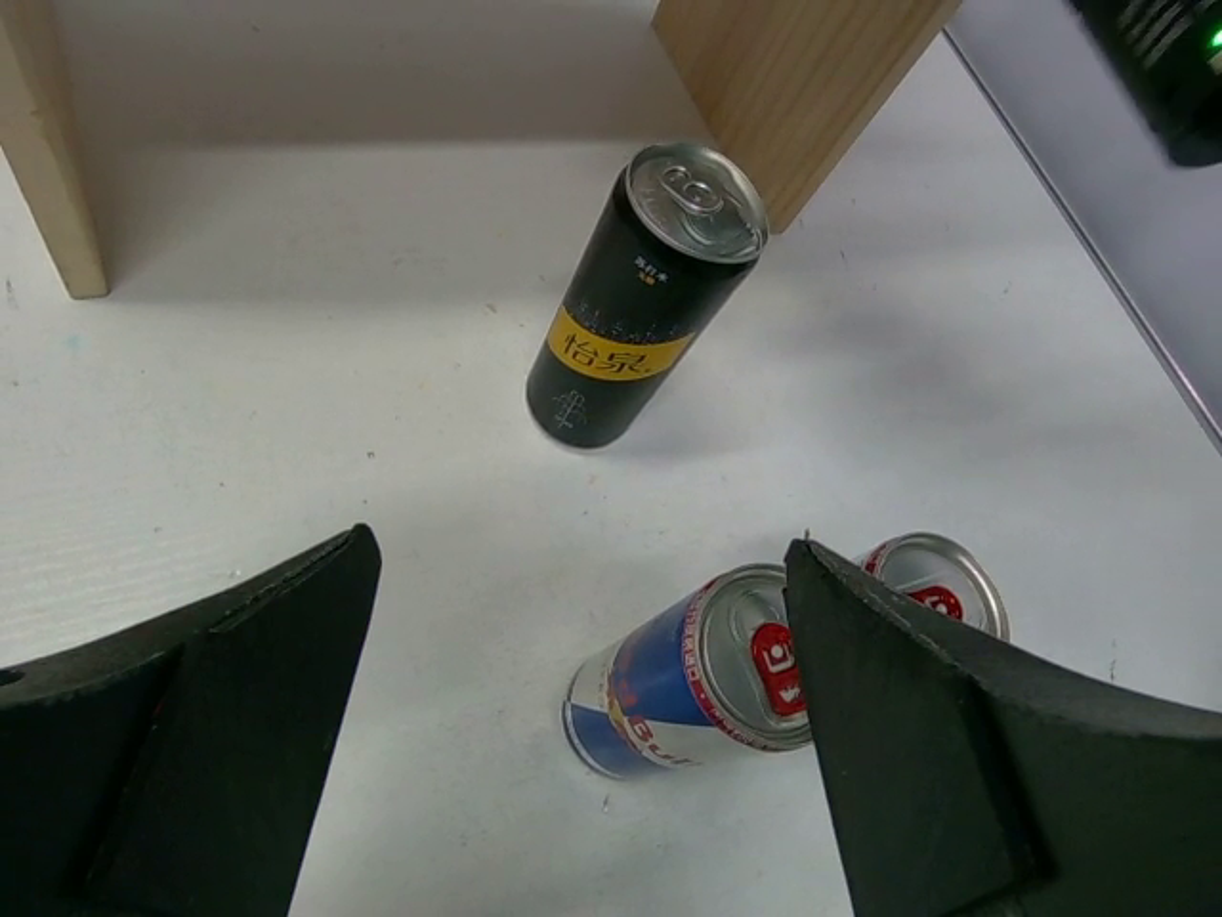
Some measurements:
Input: Is the width of the can at (680, 234) above 100 mm?
Output: No.
Input: How far off is the can at (680, 234) from whoever took this picture (millimetres)?
Output: Roughly 251 mm.
